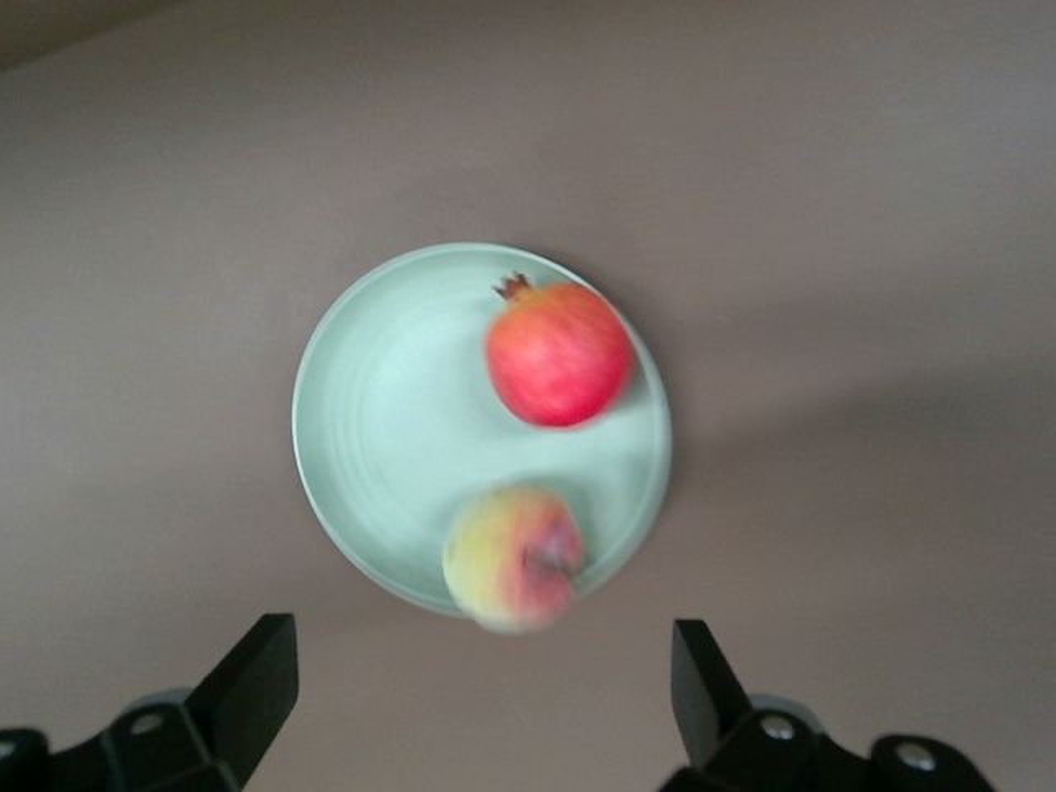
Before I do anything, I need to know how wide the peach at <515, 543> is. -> 0.079 metres.
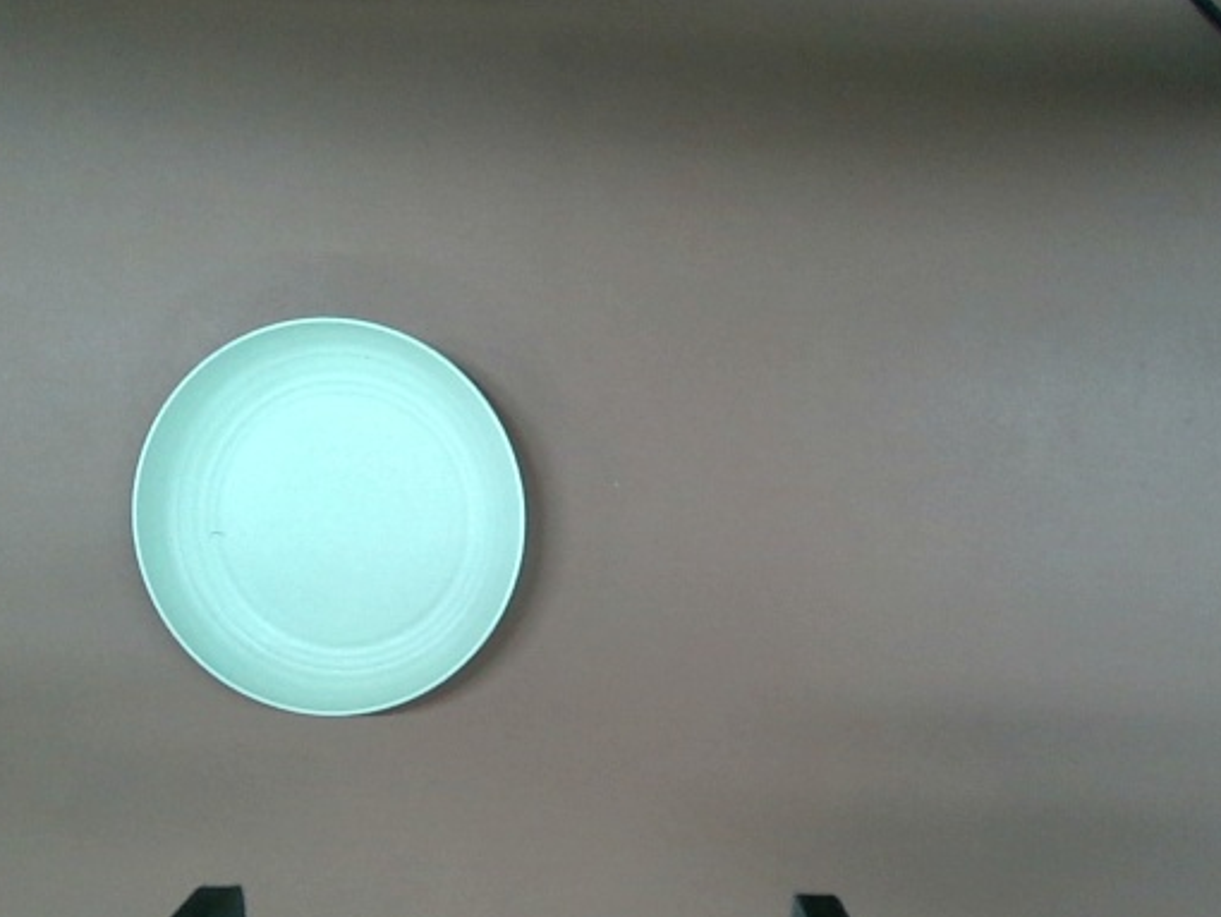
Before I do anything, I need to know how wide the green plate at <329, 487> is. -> 0.229 metres.
